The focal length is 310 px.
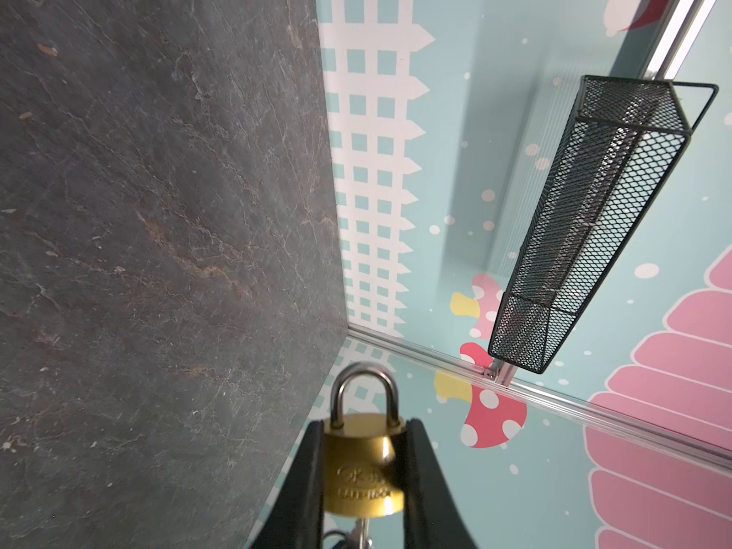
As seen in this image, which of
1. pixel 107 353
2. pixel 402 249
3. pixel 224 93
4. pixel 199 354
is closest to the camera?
pixel 107 353

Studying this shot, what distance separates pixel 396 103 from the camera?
1.606ft

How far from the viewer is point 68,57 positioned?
0.610 ft

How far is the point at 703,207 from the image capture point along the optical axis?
44.1cm

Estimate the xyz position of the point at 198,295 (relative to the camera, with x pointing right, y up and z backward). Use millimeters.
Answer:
(-185, -21, -333)

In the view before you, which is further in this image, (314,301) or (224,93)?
(314,301)

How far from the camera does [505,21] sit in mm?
383

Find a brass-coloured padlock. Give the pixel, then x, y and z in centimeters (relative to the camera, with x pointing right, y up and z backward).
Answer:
(361, 468), at (-0.1, -4.5, -7.7)

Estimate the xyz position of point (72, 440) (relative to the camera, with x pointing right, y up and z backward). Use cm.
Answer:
(-23.7, -12.5, -24.5)

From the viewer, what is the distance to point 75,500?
0.851 ft

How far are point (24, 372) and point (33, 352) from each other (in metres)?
0.013

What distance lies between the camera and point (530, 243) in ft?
1.405

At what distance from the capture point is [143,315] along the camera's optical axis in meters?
0.276

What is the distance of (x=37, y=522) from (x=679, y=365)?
3.099ft

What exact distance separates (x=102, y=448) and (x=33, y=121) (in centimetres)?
25.1

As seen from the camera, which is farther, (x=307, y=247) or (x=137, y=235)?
(x=307, y=247)

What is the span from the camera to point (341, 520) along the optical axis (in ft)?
0.204

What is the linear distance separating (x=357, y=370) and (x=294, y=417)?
65.5 centimetres

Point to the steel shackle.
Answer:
(363, 384)
